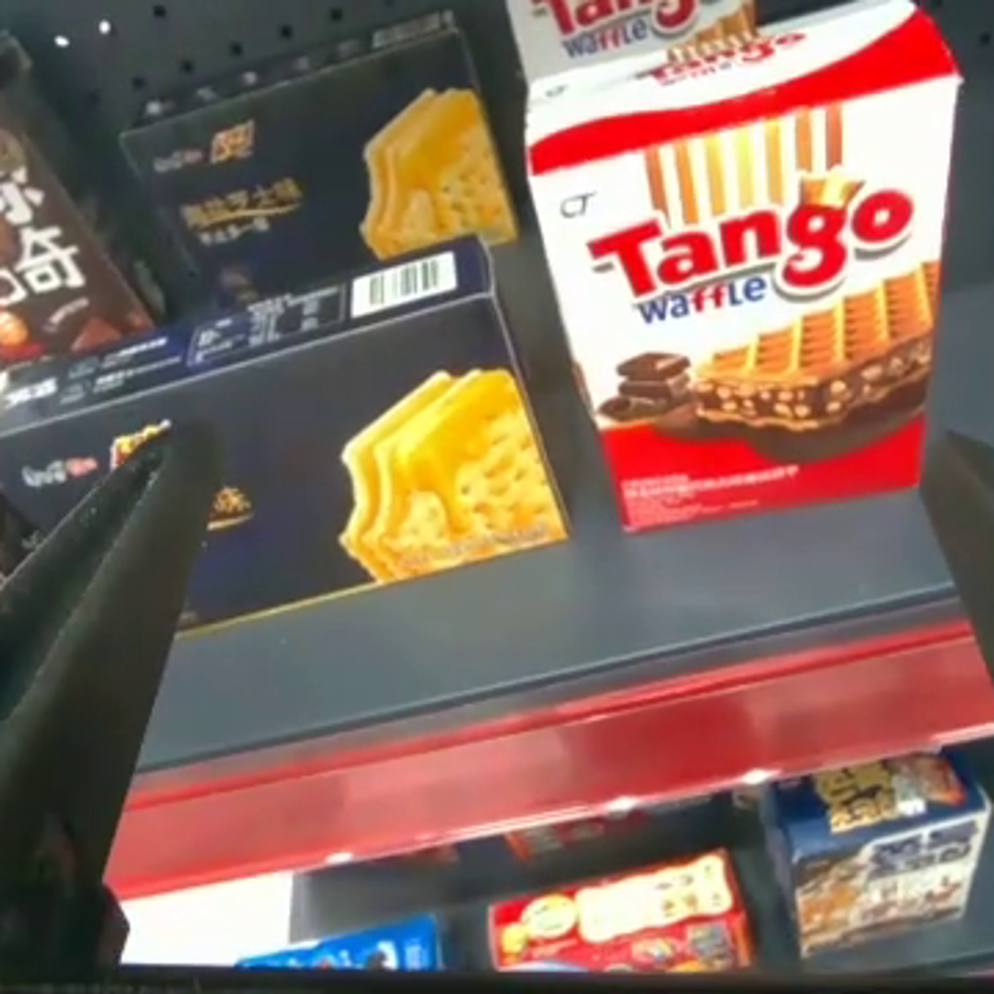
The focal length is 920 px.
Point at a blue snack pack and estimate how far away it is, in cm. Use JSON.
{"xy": [398, 948], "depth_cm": 56.2}
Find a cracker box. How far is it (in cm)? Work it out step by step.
Position in the image: (735, 169)
Opposite edges: (565, 317), (939, 231)
Apparent size = sqrt((939 - 565)^2 + (317 - 231)^2) = 384 px
Physical size: about 9.6 cm
Distance from the camera = focal length * physical size / apparent size = 920 * 9.6 / 384 = 23.0 cm
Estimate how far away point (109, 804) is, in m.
0.094
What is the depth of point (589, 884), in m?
0.567
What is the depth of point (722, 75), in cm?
21.8
